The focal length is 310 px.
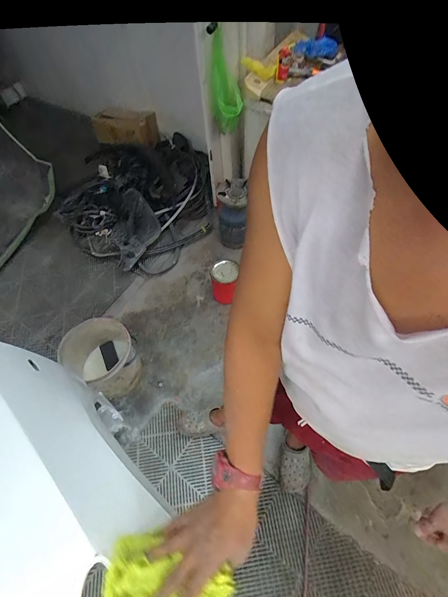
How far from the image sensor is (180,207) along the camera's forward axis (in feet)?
6.789

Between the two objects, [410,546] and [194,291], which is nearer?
[410,546]

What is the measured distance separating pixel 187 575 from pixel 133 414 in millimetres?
1108

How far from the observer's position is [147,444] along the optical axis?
53.50 inches

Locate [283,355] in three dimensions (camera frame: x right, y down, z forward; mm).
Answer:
(89, 85, 462)

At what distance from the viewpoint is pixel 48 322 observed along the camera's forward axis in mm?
1726

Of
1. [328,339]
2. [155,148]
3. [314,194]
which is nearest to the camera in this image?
[314,194]

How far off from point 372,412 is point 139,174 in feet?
7.223

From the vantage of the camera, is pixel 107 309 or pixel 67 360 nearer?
pixel 67 360

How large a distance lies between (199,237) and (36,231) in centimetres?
105.7

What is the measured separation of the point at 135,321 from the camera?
1713mm

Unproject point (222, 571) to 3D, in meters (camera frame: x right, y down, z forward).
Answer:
(-0.002, 0.371, 0.422)

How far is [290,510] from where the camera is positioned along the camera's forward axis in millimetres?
1218

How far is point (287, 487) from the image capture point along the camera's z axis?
4.069ft

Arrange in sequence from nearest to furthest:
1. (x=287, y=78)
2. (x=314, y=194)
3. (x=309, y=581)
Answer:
(x=314, y=194), (x=309, y=581), (x=287, y=78)

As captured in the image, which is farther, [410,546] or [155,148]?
[155,148]

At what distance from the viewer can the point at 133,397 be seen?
1488 millimetres

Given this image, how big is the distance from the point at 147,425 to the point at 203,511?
1021 mm

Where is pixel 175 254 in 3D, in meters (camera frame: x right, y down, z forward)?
(-0.303, -0.272, 1.930)

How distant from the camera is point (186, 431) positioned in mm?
1324

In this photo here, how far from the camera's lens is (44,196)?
233.4 centimetres

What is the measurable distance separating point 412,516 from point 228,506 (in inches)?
46.07

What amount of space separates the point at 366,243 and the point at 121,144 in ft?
8.235
